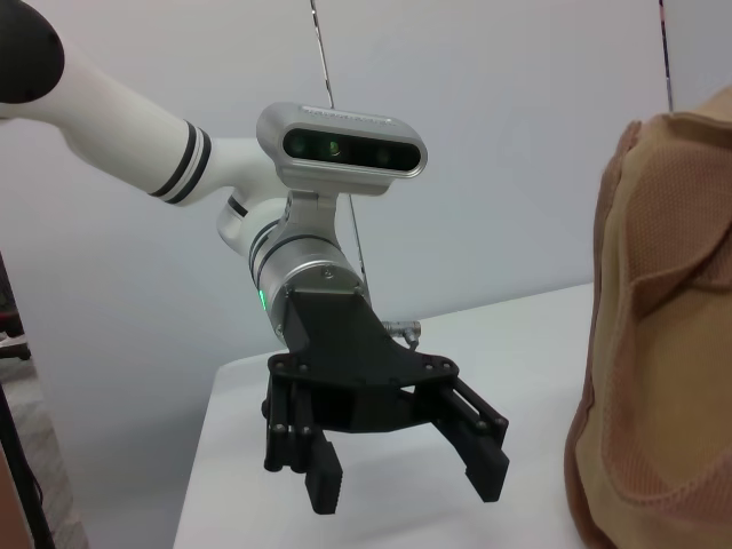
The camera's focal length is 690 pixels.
i need the depth for the surface at (x=538, y=297)
Give it in cm. Roughly is fine. Just the number. Answer: 84
When you look at this photo, can you tell me which of the two, the surface at (x=195, y=189) or the surface at (x=63, y=353), is positioned farther away from the camera that took it? Answer: surface at (x=63, y=353)
Out of the surface at (x=307, y=387) and the surface at (x=174, y=277), which is closer in? Answer: surface at (x=307, y=387)
Find the depth of the surface at (x=311, y=295). Give it in cm. Roughly is fine. Just the number. Answer: 40
Please report the distance between the lens and the surface at (x=108, y=65). Give it in cm. Roughly is fine. Just the number. Answer: 75
what is distance between the surface at (x=307, y=387) and the surface at (x=108, y=65)
Give it in cm. Roughly is fine. Just the number. Answer: 57
